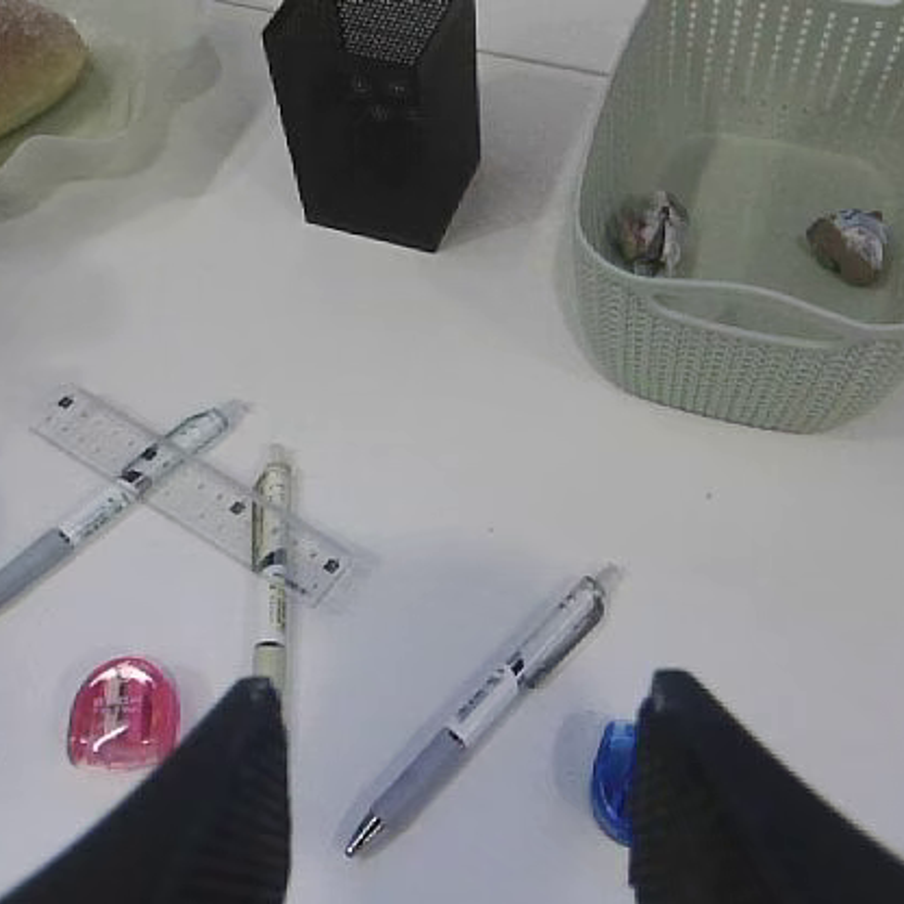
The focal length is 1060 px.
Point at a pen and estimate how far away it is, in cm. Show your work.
Location: (557, 635)
Edge pixels: (345, 854), (616, 574)
Size in pixels = √((616 - 345)² + (854 - 574)²) = 390 px
Actual size ≈ 15.1 cm
Distance from the camera = focal length · actual size / size in pixels = 1060 · 15.1 / 390 = 41.0 cm
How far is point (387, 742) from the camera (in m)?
0.40
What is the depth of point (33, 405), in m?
0.49
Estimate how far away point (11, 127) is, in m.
0.57
